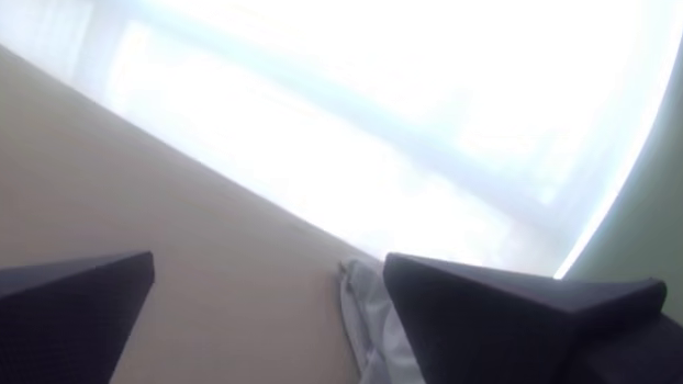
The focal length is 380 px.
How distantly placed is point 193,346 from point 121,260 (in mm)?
242

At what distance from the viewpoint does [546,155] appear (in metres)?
0.71

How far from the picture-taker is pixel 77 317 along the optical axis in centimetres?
5.8

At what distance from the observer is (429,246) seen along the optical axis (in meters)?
0.79

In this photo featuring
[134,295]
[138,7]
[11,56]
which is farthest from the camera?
[138,7]

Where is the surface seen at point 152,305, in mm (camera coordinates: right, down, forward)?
(-161, 103, 290)

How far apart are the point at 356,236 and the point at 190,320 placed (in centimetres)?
53.0

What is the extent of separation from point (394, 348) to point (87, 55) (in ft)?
3.06

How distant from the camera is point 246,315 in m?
0.35

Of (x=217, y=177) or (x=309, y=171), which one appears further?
(x=309, y=171)

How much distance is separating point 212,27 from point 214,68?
0.292ft

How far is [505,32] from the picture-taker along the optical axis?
25.33 inches

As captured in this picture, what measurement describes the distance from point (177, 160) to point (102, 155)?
12.3 centimetres

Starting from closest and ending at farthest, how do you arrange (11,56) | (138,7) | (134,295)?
(134,295) → (11,56) → (138,7)

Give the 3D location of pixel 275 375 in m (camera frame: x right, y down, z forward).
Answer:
(-0.052, 0.161, 0.299)

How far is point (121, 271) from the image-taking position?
0.08m

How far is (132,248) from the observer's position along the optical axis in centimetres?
33.3

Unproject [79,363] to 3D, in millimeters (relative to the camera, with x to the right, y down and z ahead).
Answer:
(-52, 37, 58)

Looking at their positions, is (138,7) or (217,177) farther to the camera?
(138,7)

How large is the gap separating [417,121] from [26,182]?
0.65 metres

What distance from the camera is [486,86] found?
2.236 feet

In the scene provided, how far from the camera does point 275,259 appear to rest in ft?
1.49
